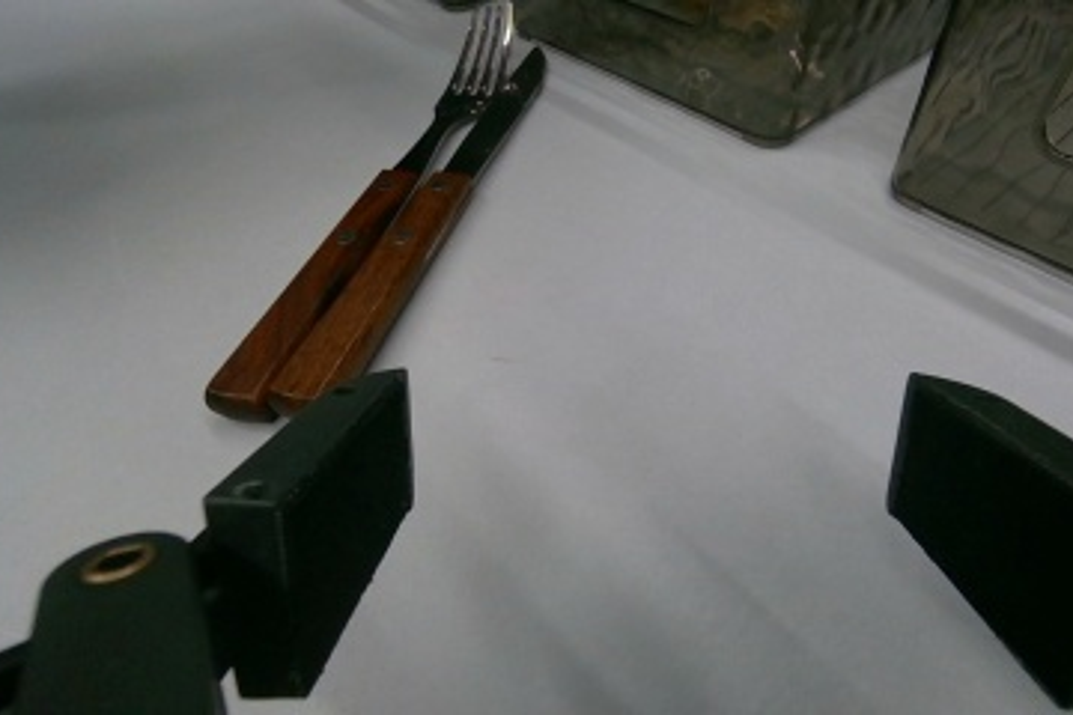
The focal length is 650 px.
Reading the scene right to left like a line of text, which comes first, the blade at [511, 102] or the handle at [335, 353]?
the blade
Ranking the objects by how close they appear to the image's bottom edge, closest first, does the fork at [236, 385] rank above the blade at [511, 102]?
yes
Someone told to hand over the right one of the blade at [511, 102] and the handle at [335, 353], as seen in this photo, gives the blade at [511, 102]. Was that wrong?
no
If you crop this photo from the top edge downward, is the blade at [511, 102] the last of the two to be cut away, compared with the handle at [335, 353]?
no
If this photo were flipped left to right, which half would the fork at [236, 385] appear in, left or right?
right
